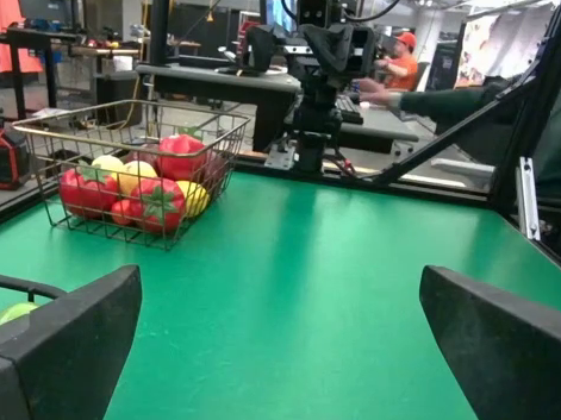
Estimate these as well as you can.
the depth at the spot at (130, 378)?
Answer: 10.6 inches
hey which is further back, the spot at (230, 70) or the spot at (116, 395)
Answer: the spot at (230, 70)
quick q: the spot at (523, 133) farther from cam than the spot at (180, 201)? Write 1 for yes and 0 for no.
Answer: 1
Camera-to-spot at (288, 118) range?
Answer: 29.6 inches
